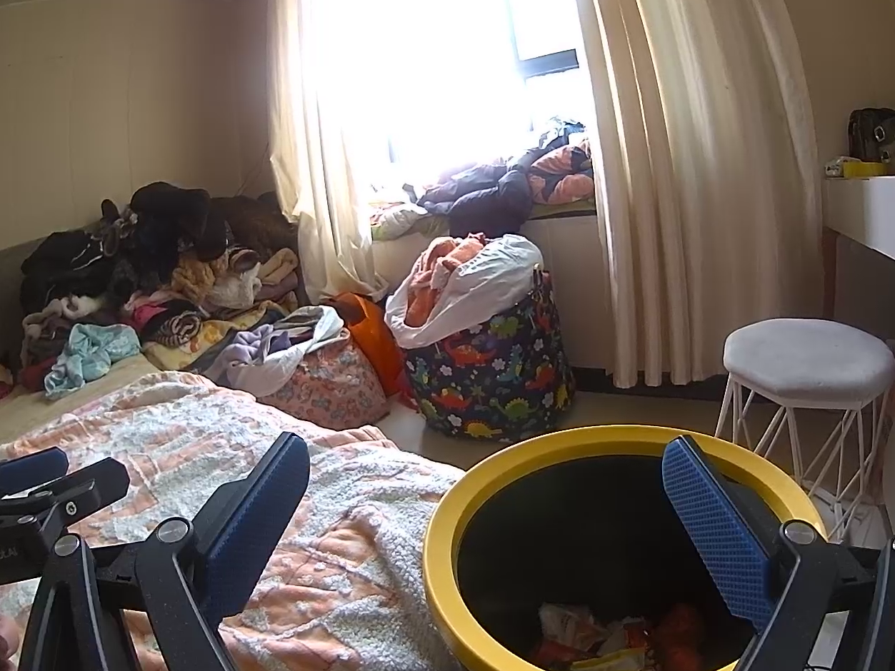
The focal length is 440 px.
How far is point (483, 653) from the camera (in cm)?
16.6
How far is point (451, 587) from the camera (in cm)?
21.8
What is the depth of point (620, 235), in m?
1.22
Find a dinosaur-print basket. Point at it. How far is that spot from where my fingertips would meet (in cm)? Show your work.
Where the fingertips would meet: at (490, 437), depth ≈ 12.9 cm
Dinosaur-print basket: at (498, 379), depth ≈ 125.4 cm
Ahead = object depth - fingertip depth = 125.4 - 12.9 = 112.5 cm
Right of the fingertips ≈ 3.5 cm
Down from the fingertips ≈ 14.3 cm
Total distance = sqrt(ahead^2 + right^2 + down^2) = sqrt(112.5^2 + 3.5^2 + 14.3^2) = 113.5 cm
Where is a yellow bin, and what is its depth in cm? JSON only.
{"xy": [562, 517], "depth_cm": 36.1}
